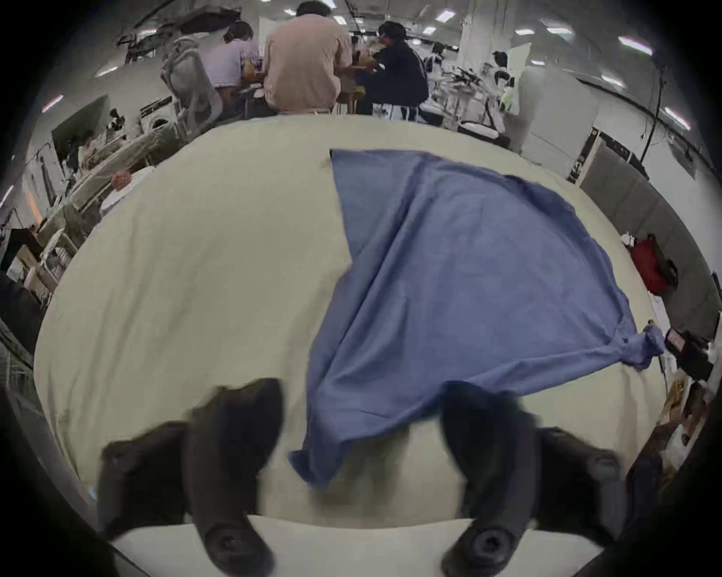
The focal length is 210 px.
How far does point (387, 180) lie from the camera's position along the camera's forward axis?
31.6 cm

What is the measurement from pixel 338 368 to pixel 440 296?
11.0 cm

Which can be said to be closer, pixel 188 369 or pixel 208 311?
pixel 188 369

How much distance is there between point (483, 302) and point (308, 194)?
259 millimetres

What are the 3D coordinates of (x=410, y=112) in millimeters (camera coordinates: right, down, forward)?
(769, -2790, 2556)

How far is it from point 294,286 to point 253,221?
4.86 inches

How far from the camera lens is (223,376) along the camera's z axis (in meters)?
0.131

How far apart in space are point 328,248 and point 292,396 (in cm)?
14.3

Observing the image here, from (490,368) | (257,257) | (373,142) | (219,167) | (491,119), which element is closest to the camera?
(490,368)

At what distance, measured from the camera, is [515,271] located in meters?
0.217

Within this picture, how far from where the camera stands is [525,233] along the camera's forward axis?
27.5cm

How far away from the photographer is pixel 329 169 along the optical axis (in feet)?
1.078

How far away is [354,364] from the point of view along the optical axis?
0.146m

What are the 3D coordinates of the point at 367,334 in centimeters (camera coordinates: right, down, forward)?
(0.5, 3.5, 16.2)

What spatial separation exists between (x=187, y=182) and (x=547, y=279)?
66.0cm

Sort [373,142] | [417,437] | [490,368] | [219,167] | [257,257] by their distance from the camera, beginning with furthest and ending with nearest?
[373,142] > [219,167] > [257,257] > [490,368] > [417,437]

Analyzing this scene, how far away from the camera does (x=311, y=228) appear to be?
232 mm

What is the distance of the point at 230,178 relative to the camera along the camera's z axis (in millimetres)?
312

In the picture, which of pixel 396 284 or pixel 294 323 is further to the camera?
pixel 396 284

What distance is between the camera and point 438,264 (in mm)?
210

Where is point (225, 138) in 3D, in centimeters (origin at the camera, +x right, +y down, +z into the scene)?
(-45.9, -50.7, 50.6)

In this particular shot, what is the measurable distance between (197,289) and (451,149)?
0.666 meters

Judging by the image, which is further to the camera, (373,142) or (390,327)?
(373,142)
